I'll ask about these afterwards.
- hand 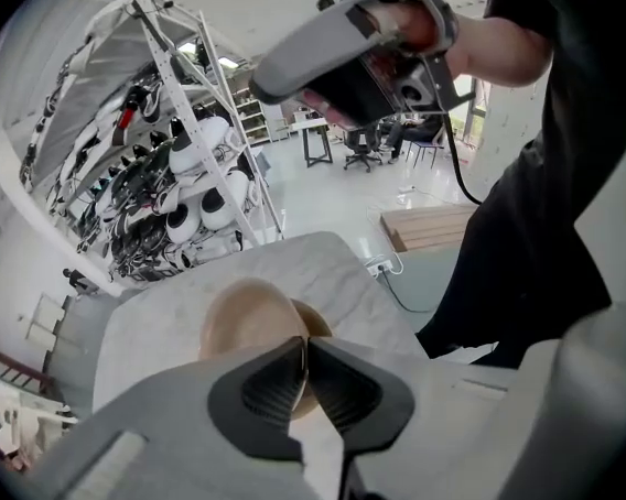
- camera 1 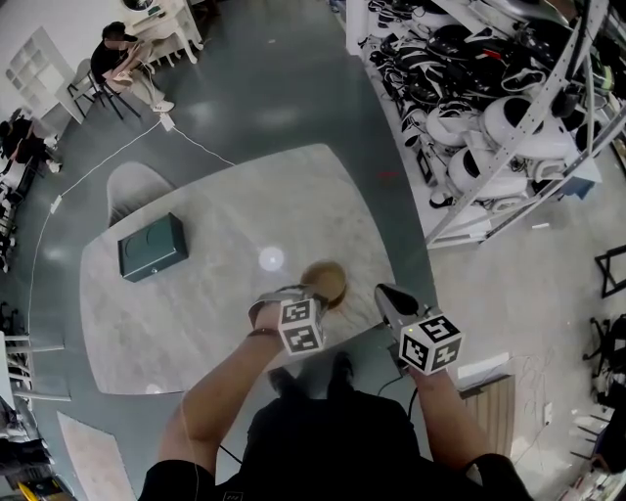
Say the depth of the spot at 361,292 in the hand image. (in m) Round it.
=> 0.2 m
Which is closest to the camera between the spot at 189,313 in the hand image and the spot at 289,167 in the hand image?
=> The spot at 189,313 in the hand image
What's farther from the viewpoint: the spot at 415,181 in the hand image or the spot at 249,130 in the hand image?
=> The spot at 249,130 in the hand image
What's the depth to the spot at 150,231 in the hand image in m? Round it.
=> 0.9 m
